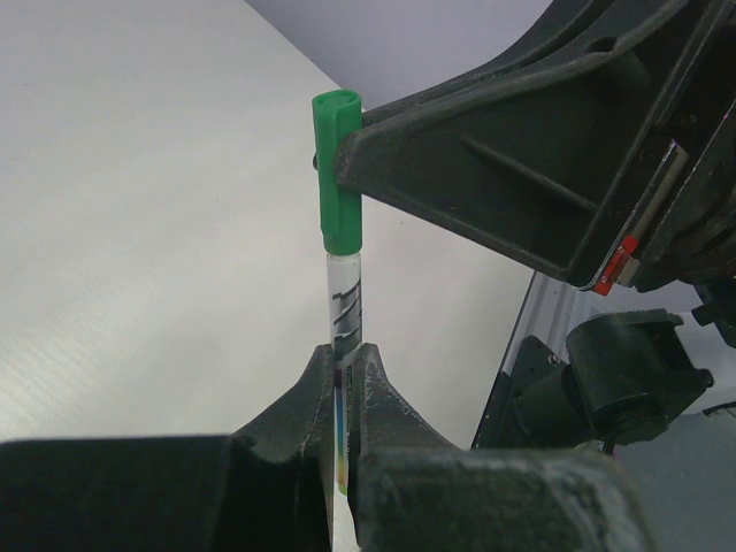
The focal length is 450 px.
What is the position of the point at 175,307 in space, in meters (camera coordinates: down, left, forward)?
(0.019, 0.136, 0.306)

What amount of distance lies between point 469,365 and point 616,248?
0.31 metres

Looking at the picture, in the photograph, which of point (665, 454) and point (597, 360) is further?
point (665, 454)

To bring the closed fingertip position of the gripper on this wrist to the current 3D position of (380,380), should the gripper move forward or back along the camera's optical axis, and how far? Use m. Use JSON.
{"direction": "back", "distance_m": 0.039}

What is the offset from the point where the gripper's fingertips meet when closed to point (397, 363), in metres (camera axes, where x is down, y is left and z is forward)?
(0.047, -0.028, 0.233)

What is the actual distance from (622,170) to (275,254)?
0.961 ft

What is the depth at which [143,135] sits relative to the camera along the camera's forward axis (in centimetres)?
37.5

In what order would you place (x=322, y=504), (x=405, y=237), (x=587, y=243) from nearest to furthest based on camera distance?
(x=322, y=504) < (x=587, y=243) < (x=405, y=237)

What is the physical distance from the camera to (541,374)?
0.46 m

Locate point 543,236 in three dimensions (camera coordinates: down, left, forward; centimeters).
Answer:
(-1.4, -5.3, 14.1)

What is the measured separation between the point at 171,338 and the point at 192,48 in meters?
0.34

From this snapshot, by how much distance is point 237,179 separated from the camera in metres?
0.40

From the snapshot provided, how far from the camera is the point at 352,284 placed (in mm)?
129

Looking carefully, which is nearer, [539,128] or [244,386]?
[539,128]

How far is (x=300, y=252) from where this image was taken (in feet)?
1.30

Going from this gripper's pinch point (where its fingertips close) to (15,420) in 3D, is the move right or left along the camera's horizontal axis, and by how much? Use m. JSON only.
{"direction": "left", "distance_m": 0.176}

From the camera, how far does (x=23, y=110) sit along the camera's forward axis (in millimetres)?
328

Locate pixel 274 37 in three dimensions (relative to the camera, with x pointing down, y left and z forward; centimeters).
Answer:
(-31.5, 12.9, 57.5)

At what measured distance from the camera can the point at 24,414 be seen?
231mm

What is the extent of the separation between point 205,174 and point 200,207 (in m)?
0.04

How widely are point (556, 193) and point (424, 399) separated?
0.27 metres

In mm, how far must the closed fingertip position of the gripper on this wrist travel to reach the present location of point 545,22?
129

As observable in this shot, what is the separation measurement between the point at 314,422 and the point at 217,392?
229mm

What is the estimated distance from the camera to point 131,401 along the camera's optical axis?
0.26 meters

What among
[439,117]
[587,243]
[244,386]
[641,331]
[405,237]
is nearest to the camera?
[439,117]

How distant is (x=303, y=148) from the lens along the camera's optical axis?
479 millimetres

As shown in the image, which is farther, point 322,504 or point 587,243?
point 587,243
